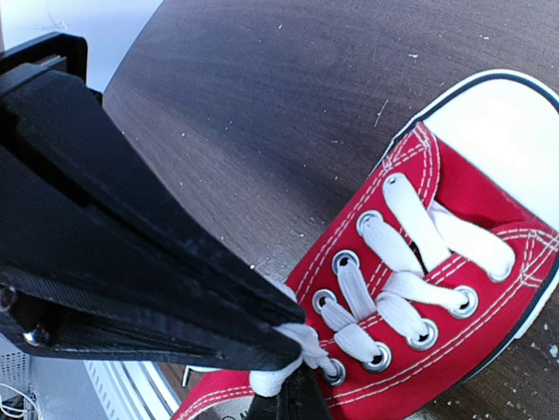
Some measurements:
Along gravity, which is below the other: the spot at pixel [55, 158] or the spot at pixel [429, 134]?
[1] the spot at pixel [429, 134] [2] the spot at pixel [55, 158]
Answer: [1]
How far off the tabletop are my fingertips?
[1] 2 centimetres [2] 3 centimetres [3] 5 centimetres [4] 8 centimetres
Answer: [3]
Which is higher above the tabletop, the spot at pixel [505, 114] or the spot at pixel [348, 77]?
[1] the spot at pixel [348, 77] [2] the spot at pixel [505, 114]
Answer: [2]
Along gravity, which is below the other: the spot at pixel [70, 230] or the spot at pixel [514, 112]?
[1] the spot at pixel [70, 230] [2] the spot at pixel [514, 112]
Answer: [2]
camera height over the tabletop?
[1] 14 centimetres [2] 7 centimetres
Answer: [1]
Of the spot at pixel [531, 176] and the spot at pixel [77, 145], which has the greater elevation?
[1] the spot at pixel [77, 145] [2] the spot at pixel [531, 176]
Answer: [1]
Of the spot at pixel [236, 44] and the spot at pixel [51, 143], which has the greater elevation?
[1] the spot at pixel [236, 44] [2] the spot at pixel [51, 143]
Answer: [2]
